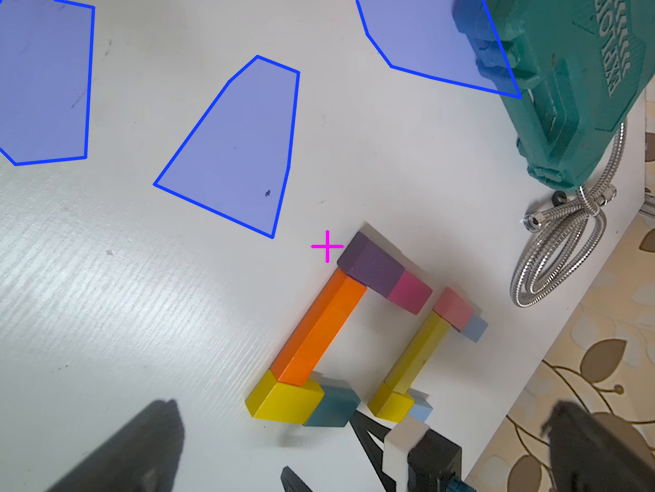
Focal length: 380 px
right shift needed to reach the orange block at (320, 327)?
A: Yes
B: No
B
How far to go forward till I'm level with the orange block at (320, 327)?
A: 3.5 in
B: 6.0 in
B
